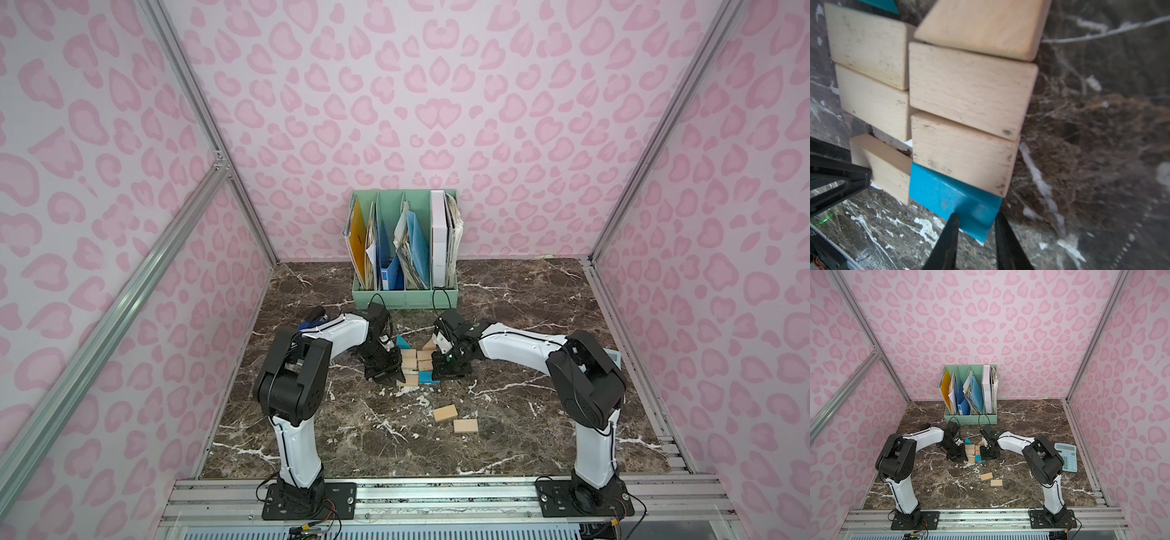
Q1. Is the teal block at pixel (947, 194) inside 5 cm of the manipulator's finger tips? Write 1 for yes and 0 for no.
A1. 1

